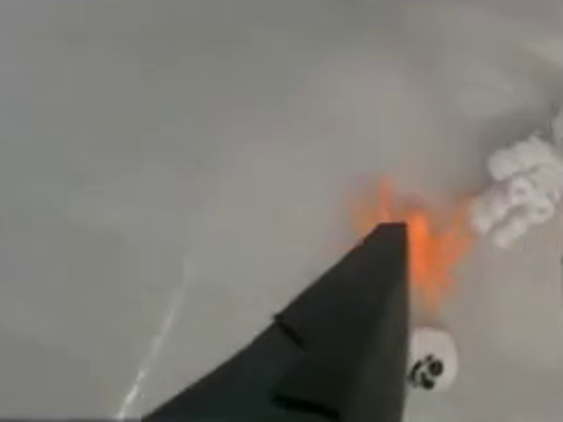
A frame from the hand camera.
Prompt: How far away from the viewer does the tiny skull at pixel (x=432, y=358) sit? A rough figure will do. Answer in a sentence.
Response: The tiny skull at pixel (x=432, y=358) lies at roughly 170 mm from the camera.

Prompt: Does the point at (x=93, y=221) lie farther from the camera than the white skeleton at pixel (x=543, y=168)? True or false?
Response: true

Prompt: closest to cam between the point at (x=404, y=5) and the point at (x=172, y=242)? Answer in a sentence.
Response: When the point at (x=404, y=5) and the point at (x=172, y=242) are compared by distance to the camera, the closer is the point at (x=404, y=5).

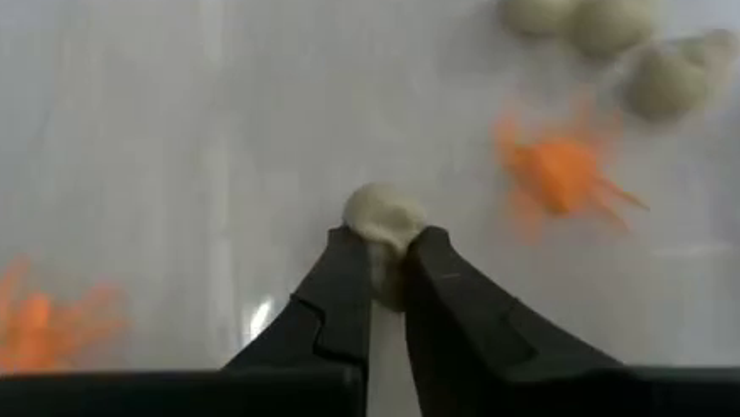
Prompt: How far away from the viewer does the orange spider at pixel (x=557, y=172) sit? A rough figure will do. Answer in a sentence.
Response: The orange spider at pixel (x=557, y=172) lies at roughly 117 mm from the camera.

